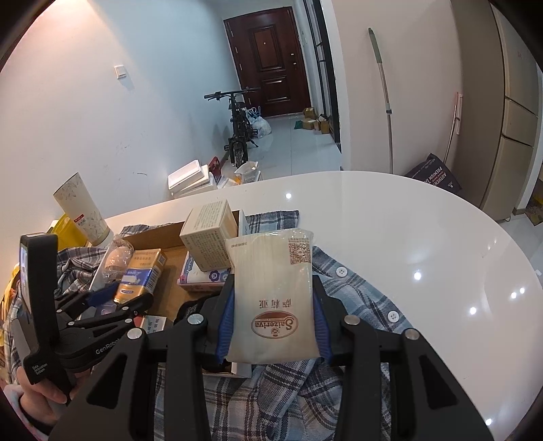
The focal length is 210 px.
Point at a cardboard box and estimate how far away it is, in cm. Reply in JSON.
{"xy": [210, 224], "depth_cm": 18.1}
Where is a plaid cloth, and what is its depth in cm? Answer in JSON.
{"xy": [287, 400], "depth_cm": 11.5}
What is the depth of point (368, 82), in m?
0.918
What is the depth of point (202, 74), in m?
1.768
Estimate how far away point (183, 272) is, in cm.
22.0
